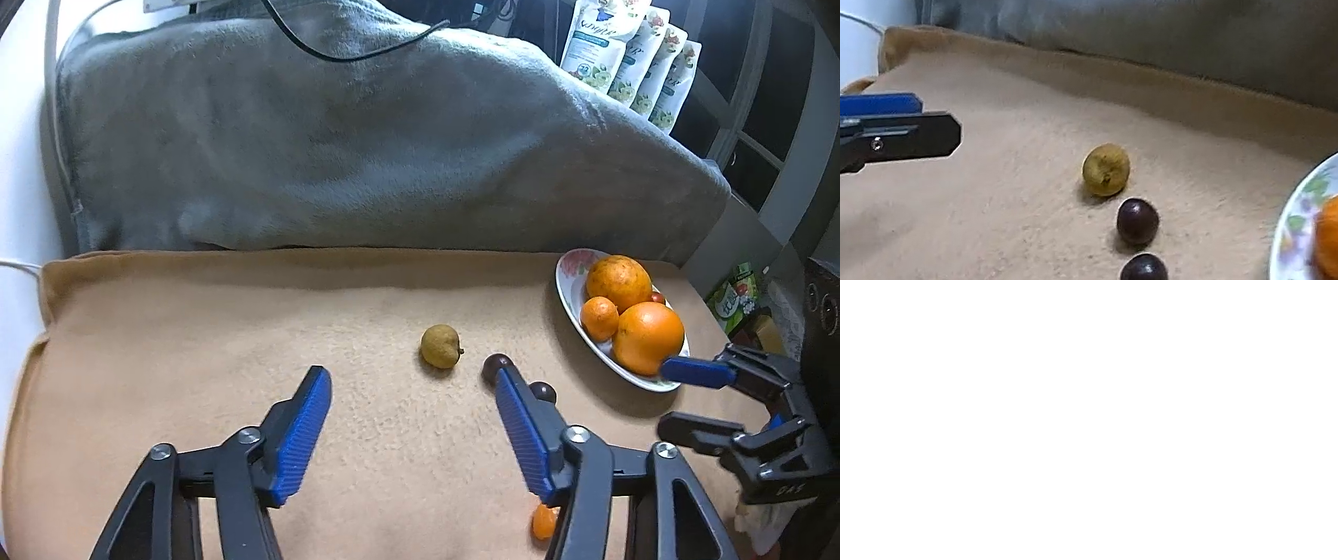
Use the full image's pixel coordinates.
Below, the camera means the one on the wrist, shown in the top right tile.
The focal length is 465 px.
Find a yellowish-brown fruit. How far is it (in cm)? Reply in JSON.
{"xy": [1105, 170], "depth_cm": 25.5}
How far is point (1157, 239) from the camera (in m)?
0.236
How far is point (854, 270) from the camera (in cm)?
25.5
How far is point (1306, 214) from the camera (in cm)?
19.9
